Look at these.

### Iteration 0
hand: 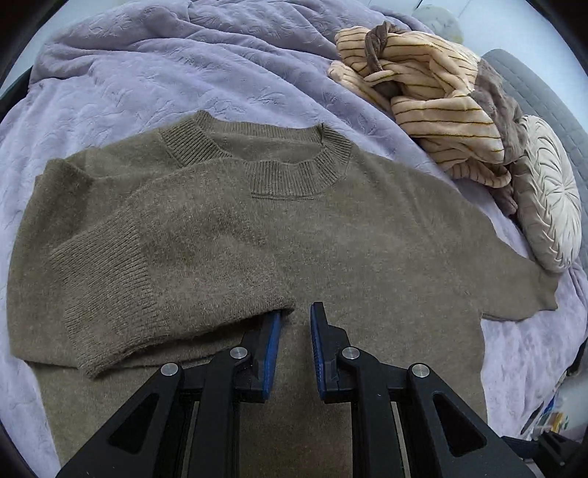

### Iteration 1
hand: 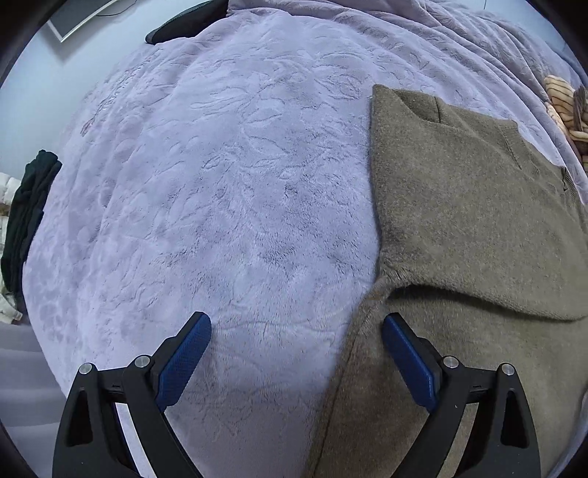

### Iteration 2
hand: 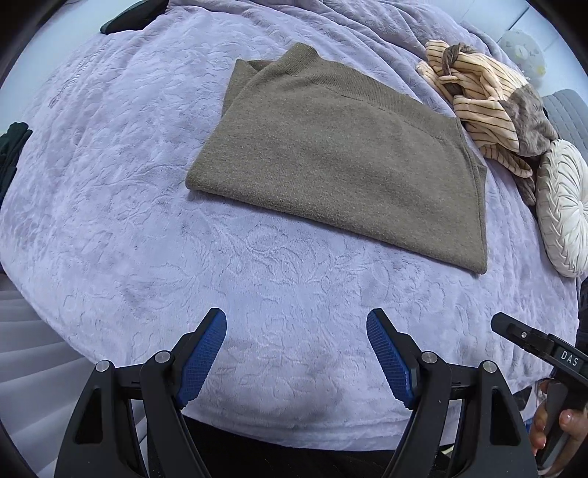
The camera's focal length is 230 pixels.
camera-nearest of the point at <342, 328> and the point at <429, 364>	The point at <429, 364>.
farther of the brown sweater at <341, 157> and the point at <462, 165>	The point at <462, 165>.
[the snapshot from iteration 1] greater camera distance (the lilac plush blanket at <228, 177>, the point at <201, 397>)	The lilac plush blanket at <228, 177>.
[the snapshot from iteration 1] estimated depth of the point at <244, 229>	0.131 m.
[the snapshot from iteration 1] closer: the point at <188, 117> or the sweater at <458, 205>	The sweater at <458, 205>.
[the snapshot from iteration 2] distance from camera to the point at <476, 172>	0.296 m.
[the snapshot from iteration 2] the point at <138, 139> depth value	0.210 m.
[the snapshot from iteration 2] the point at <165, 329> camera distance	0.182 m.
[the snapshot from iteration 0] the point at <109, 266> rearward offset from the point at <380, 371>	0.032 m.
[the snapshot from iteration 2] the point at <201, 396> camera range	0.170 m.
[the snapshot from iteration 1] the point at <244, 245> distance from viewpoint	0.129 m.
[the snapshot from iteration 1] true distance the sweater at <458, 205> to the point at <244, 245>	0.134 m.
